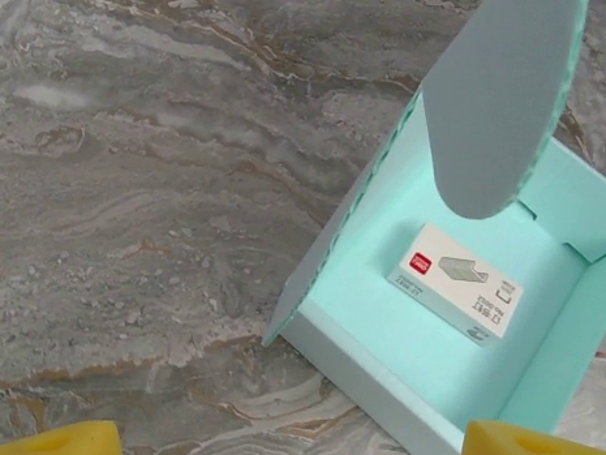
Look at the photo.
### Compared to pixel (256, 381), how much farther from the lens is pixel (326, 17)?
about 115 mm

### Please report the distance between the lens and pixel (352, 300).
about 230 mm

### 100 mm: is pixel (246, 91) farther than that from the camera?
yes

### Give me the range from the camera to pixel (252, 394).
about 201 mm

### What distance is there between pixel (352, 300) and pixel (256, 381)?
about 57 mm

